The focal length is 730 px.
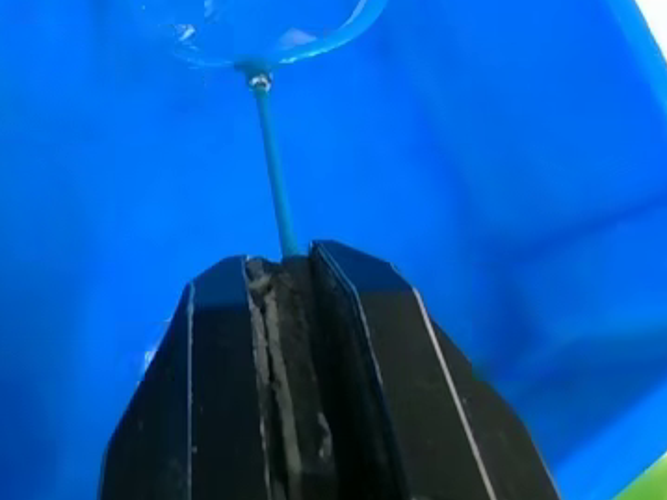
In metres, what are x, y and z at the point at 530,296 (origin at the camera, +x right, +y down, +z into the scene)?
(0.063, 0.015, 0.247)

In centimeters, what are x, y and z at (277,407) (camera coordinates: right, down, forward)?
(-0.5, 1.5, 6.7)

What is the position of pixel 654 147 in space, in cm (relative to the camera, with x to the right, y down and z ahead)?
(9.0, -2.9, 21.7)

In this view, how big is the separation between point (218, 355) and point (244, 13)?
15.1 cm

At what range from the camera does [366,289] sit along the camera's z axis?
76 mm

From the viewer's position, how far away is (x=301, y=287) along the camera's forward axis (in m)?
0.086

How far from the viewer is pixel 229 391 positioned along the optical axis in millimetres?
64

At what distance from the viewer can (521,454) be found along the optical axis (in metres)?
0.064

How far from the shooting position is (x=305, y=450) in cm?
6.4

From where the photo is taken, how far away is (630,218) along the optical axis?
228 millimetres

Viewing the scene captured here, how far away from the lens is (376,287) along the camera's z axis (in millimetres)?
77

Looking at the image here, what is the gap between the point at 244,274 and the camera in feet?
0.272

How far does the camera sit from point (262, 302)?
0.262 feet
